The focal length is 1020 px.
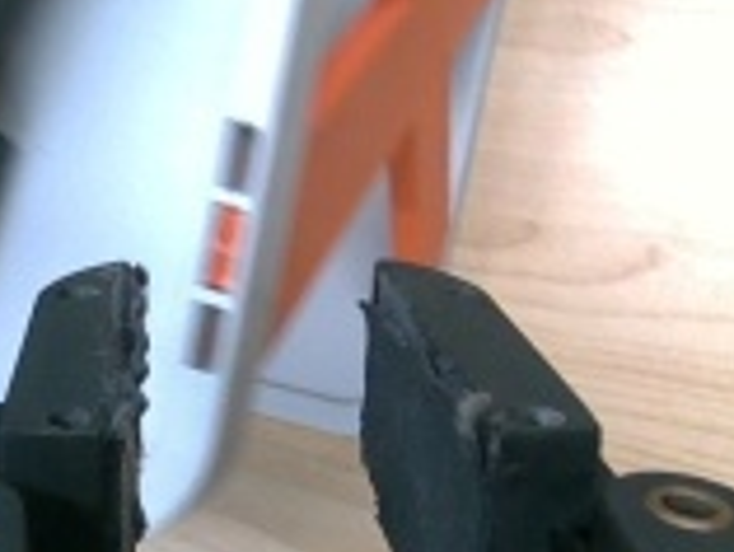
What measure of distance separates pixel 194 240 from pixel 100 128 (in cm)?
2.4

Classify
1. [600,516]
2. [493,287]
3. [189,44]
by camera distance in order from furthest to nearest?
1. [493,287]
2. [189,44]
3. [600,516]

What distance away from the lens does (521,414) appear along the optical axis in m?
0.079

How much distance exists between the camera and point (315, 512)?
32.5 centimetres

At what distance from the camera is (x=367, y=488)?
1.057 ft

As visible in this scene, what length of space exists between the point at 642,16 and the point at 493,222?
7.0 cm

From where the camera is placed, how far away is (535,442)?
7.8cm

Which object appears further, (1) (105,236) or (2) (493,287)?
(2) (493,287)

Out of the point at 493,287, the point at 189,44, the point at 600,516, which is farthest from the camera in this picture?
the point at 493,287

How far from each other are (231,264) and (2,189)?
0.044 meters

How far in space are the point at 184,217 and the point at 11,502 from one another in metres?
0.085

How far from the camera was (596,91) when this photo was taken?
0.309m

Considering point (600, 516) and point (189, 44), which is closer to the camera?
point (600, 516)

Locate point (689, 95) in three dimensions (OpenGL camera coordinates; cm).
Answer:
(8.7, 5.0, -30.3)

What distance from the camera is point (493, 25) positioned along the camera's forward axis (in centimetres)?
31.5

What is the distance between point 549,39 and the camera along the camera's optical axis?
0.313m

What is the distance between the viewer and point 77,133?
0.156 m

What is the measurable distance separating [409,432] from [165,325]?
6.6cm

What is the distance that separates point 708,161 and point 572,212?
0.122 ft

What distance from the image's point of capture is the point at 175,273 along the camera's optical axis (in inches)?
5.94

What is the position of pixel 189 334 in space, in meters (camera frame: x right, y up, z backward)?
(-0.027, -0.009, -0.150)

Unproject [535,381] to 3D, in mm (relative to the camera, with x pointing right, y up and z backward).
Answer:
(13, -8, -84)
